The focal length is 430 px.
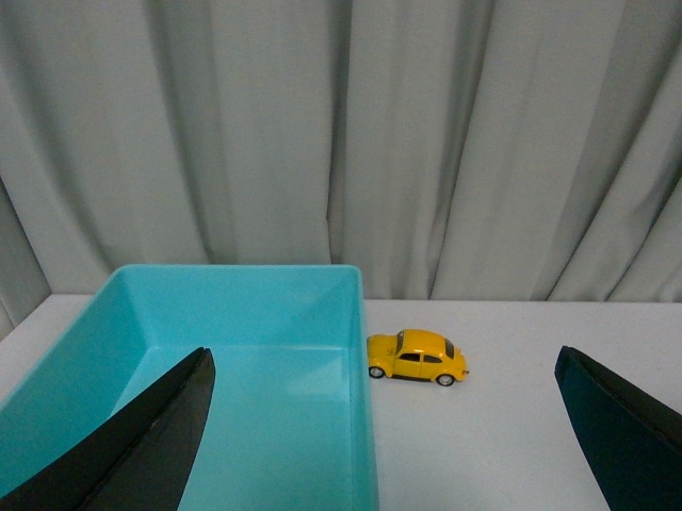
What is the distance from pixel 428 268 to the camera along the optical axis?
0.523 m

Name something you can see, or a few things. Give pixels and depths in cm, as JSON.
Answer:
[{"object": "turquoise bin", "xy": [229, 363], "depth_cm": 44.7}]

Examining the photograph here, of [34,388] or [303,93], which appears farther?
[303,93]

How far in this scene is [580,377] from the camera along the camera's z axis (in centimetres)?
9.2

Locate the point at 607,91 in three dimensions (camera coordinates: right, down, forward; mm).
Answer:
(252, -161, 397)

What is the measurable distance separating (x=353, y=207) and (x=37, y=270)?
406 millimetres

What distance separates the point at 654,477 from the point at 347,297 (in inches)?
14.32

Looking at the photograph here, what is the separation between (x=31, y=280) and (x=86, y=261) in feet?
0.249

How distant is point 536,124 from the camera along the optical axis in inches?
15.89

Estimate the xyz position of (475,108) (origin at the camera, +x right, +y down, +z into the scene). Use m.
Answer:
(0.127, -0.144, 0.397)

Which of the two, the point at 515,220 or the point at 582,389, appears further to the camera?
the point at 515,220

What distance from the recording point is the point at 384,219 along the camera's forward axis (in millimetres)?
475

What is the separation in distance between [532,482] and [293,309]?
0.262 metres

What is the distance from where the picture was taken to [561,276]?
0.524m

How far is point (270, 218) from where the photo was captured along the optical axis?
473 millimetres

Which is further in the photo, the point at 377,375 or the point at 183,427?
the point at 377,375

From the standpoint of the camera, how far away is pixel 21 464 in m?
0.283

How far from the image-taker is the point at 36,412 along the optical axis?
0.986ft
